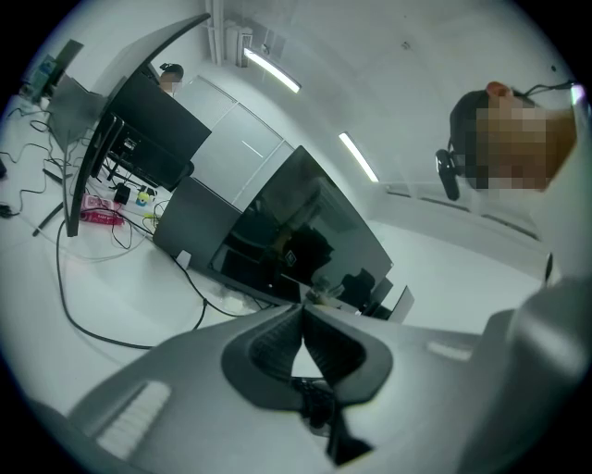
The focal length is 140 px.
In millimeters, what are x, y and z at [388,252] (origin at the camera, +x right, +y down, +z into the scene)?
(1972, 339, 2710)

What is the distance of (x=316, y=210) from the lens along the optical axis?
0.344 meters

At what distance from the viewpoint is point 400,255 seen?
2479 millimetres

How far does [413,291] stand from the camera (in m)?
1.894

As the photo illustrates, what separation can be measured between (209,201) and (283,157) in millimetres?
2732

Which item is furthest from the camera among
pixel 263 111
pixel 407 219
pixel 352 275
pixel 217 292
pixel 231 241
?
pixel 407 219

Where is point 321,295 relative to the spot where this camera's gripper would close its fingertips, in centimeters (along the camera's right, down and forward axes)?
(7.0, 14.6, 33.4)

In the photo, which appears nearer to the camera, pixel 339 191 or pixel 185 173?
pixel 339 191

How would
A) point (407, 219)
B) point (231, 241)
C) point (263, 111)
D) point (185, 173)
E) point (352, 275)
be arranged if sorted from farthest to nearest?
point (407, 219) → point (263, 111) → point (185, 173) → point (352, 275) → point (231, 241)

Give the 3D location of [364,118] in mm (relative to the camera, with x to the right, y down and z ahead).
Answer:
(1279, -2286, 2039)

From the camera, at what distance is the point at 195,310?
0.903ft

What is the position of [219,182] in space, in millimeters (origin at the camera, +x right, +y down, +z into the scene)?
(-1436, -986, 2250)

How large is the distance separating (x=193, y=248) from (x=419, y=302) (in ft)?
9.387

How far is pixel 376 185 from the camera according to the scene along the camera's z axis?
145.46 inches

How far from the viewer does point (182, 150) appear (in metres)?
0.542

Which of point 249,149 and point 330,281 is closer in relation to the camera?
point 330,281

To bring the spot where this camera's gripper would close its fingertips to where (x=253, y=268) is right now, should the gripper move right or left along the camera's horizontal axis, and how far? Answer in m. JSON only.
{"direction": "left", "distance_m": 0.117}

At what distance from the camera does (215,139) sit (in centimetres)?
201.9

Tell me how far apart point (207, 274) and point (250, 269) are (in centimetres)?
20.5

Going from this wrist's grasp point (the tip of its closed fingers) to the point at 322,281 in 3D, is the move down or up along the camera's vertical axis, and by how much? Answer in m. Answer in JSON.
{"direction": "down", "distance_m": 0.090}

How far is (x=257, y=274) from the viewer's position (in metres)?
0.336

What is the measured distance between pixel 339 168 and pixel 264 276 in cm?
348.5

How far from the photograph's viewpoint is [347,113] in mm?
2173

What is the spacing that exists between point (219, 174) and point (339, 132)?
279.5cm

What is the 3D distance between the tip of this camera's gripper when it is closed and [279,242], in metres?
0.232

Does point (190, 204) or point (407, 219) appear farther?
point (407, 219)

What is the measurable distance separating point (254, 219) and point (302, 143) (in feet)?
10.135
